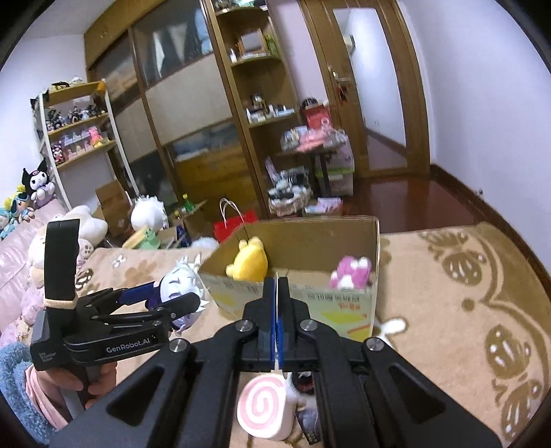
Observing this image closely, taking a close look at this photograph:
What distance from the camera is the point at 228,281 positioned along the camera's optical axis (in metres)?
0.26

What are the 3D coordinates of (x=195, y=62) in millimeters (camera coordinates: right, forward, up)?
(-514, 999, 1080)

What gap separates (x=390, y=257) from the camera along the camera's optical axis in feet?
1.14

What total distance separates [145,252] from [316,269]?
0.60 meters

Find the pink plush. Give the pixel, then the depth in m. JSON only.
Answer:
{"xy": [351, 272], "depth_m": 0.288}

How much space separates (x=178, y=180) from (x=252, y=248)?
1.47 metres

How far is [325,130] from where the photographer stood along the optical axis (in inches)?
41.40

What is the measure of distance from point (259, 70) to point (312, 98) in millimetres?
486

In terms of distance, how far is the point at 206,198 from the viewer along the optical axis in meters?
1.61

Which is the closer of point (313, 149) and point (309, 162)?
point (313, 149)

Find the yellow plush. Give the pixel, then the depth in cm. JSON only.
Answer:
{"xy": [250, 265], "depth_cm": 34.1}

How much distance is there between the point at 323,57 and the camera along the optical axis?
1300mm

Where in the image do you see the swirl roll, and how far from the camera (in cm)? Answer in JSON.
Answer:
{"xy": [263, 410], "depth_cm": 15.5}

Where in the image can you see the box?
(375, 248)

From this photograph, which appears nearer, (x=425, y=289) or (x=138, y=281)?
(x=425, y=289)

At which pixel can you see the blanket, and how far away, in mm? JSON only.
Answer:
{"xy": [448, 310], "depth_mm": 211}

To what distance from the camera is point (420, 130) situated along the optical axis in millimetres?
1434

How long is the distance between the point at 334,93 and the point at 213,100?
0.99m

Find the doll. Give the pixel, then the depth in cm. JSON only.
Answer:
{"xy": [179, 286], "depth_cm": 18.7}

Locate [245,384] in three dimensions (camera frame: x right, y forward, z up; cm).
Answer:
(-3.9, 22.6, -20.6)

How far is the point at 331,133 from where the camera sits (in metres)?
1.11

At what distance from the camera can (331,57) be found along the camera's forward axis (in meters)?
1.29

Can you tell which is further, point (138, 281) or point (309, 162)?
point (309, 162)
